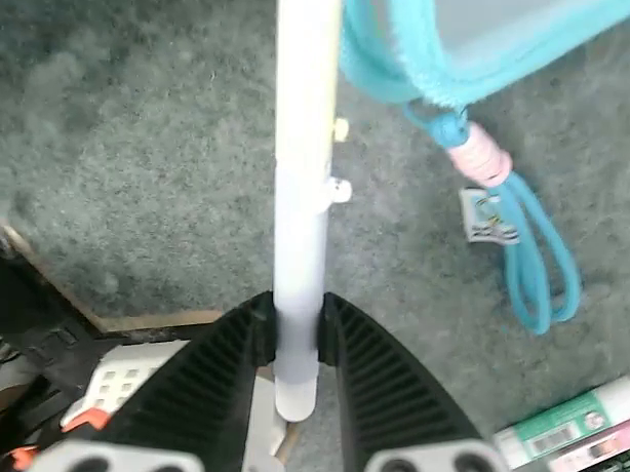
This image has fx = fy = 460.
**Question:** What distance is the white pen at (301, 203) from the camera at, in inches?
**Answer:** Approximately 4.3 inches

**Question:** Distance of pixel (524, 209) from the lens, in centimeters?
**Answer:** Approximately 22.0 centimeters

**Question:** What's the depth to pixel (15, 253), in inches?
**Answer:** Approximately 8.8 inches

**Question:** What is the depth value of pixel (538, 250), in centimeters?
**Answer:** Approximately 22.7 centimeters

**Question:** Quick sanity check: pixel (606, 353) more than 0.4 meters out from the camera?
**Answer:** No

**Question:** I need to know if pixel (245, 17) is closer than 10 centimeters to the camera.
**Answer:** No

